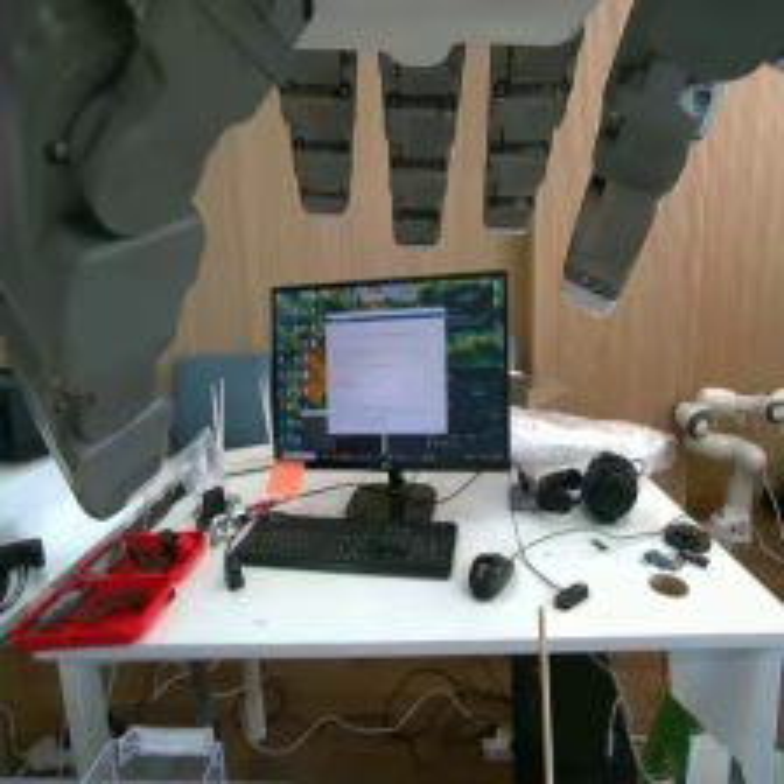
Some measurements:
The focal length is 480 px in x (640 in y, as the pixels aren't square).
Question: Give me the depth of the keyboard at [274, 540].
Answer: The depth of the keyboard at [274, 540] is 97.8 centimeters.

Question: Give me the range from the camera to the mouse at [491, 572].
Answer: The camera sees the mouse at [491, 572] at a depth of 80.9 centimeters.

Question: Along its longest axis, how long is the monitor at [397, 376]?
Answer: Along its longest axis, the monitor at [397, 376] measures 52.5 centimeters.

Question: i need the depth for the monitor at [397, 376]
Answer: The depth of the monitor at [397, 376] is 106.2 centimeters.

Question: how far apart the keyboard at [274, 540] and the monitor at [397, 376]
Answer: The distance from the keyboard at [274, 540] to the monitor at [397, 376] is 36.7 centimeters.

